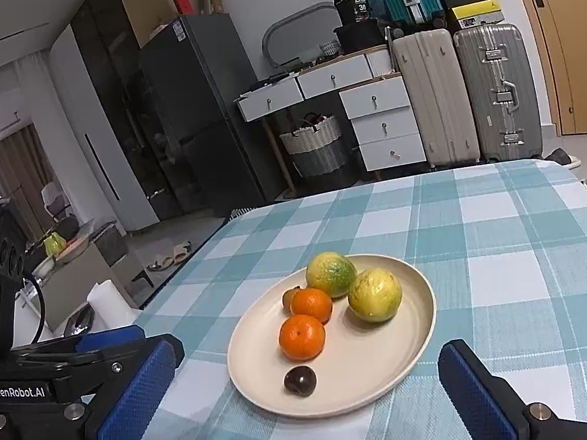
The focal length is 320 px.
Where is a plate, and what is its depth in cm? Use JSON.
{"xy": [365, 359], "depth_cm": 26.0}
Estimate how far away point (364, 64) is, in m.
1.413
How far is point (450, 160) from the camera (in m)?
1.516
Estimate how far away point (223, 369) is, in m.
0.318
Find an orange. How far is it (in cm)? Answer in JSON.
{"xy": [301, 340], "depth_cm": 27.0}
